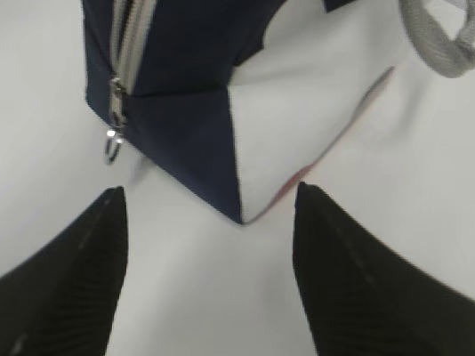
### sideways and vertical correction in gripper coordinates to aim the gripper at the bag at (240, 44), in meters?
0.015 m right; 0.026 m up.

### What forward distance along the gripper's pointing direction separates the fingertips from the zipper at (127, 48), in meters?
~0.087 m.

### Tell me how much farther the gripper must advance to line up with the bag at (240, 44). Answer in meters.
~0.090 m.

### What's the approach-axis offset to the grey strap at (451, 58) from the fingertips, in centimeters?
~10.8 cm.

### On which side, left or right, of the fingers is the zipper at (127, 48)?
Left.

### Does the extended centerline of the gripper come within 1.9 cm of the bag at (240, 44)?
No.

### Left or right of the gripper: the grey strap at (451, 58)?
Right.

